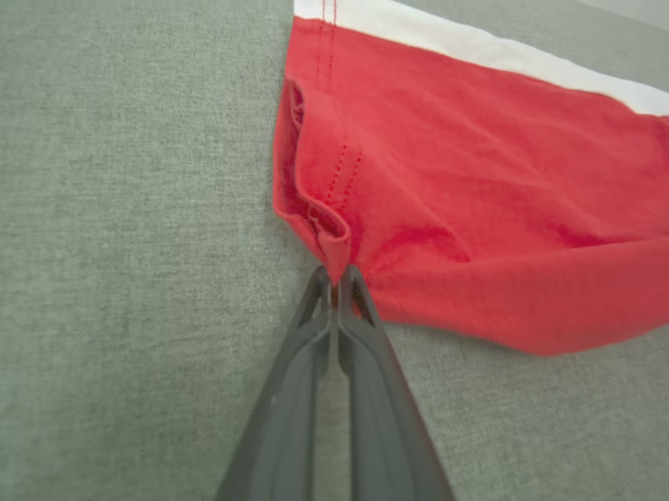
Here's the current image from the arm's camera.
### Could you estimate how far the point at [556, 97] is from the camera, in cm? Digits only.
16.8

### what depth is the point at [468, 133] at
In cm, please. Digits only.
14.2

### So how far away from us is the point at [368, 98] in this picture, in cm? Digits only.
14.1

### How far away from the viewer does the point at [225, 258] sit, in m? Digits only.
0.101

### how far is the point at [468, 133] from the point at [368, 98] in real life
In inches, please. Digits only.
1.8

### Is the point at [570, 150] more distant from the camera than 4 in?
yes

